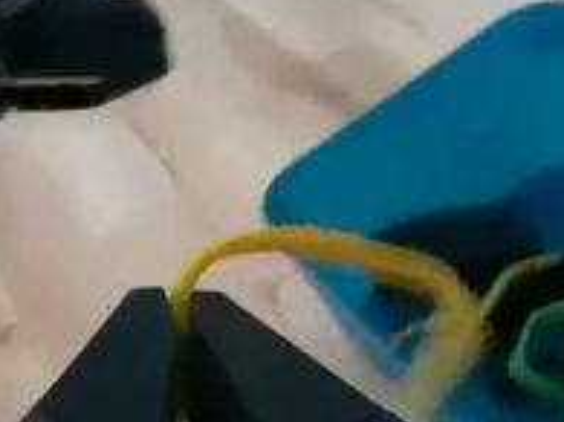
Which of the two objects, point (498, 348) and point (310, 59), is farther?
point (310, 59)

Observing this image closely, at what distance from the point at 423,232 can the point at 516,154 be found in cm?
5.3

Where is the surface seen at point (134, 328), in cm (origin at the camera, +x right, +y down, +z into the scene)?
(-1.5, 1.2, 9.3)

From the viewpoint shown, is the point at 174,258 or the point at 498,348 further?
the point at 174,258

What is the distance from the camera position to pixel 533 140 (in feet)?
1.198

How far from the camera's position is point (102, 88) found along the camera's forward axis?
28.1 cm

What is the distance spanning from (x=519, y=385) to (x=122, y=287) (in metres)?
0.165

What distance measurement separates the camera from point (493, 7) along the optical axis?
44.2cm

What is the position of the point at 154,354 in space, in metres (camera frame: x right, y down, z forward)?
(-0.012, 0.013, 0.086)

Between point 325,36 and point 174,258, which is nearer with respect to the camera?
point 174,258

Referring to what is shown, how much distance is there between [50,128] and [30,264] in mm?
94

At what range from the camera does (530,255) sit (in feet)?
1.099

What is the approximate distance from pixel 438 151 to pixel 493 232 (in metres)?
0.034

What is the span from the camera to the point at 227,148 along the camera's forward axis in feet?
1.428

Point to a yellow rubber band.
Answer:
[322,252]

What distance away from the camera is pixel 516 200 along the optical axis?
367 millimetres

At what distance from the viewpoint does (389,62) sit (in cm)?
44.1

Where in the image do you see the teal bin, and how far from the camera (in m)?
[522, 134], 0.363 m

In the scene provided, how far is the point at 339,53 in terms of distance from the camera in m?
0.455
